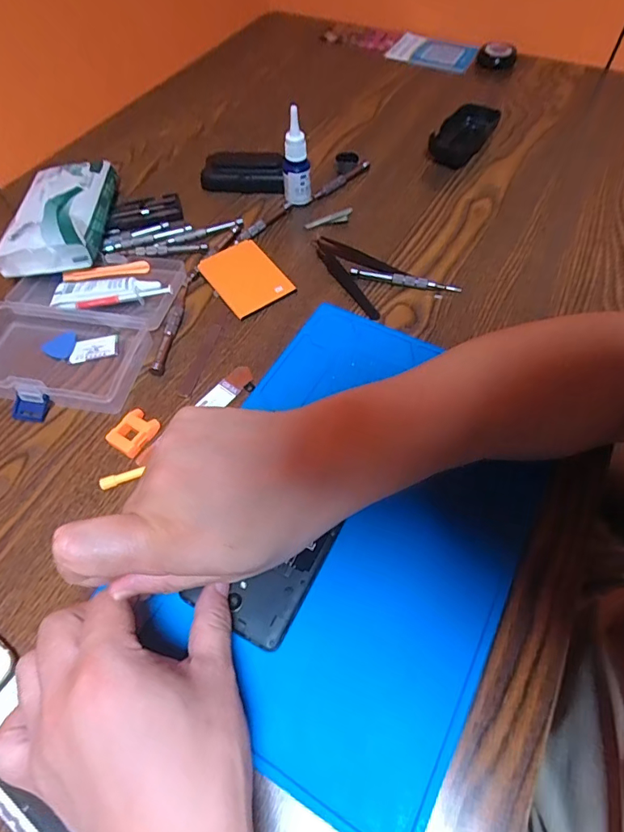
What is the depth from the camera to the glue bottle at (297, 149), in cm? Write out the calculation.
Edge pixels: (293, 103), (299, 206)
True size across the line of sight ≈ 10.9 cm
Size in the image = √((299 − 293)² + (206 − 103)²) = 103 px
Focal length ≈ 460 px
Distance = focal length × true size / size in the image = 460 × 10.9 / 103 = 48.7 cm
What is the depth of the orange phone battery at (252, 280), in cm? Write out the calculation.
Edge pixels: (222, 250), (268, 305)
True size across the line of sight ≈ 7.0 cm
Size in the image = √((268 − 222)² + (305 − 250)²) = 72 px
Distance = focal length × true size / size in the image = 460 × 7.0 / 72 = 44.7 cm
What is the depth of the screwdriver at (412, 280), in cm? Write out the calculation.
Edge pixels: (349, 271), (462, 290)
True size across the line of sight ≈ 11.0 cm
Size in the image = √((462 − 349)² + (290 − 271)²) = 115 px
Distance = focal length × true size / size in the image = 460 × 11.0 / 115 = 44.0 cm
